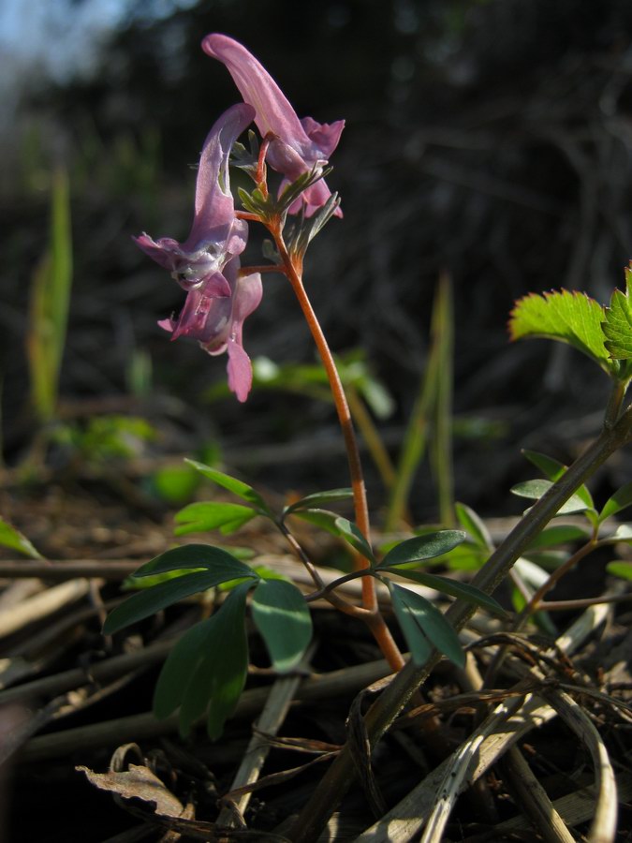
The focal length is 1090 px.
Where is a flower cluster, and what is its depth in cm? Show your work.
Position in the image: (225, 223)
Edge pixels: (205, 347), (264, 68)
Apparent span = √((264 − 205)² + (347 − 68)²) = 285 px
Real span ≈ 3.3 cm
Depth = focal length × real span ÷ apparent span = 1090 × 3.3 ÷ 285 = 12.6 cm
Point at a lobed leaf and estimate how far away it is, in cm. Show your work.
Position in the image: (564, 322)
Edge pixels: (516, 303), (617, 367)
Apparent span = √((617 − 516)² + (367 − 303)²) = 120 px
Real span ≈ 1.4 cm
Depth = focal length × real span ÷ apparent span = 1090 × 1.4 ÷ 120 = 12.7 cm
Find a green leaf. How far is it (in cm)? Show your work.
Position in the image: (214, 669)
Edge pixels: (186, 734), (246, 583)
Apparent span = √((246 − 186)² + (734 − 583)²) = 162 px
Real span ≈ 1.7 cm
Depth = focal length × real span ÷ apparent span = 1090 × 1.7 ÷ 162 = 11.4 cm
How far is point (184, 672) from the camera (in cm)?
11.2
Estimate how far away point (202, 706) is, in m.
0.112
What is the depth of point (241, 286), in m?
0.131
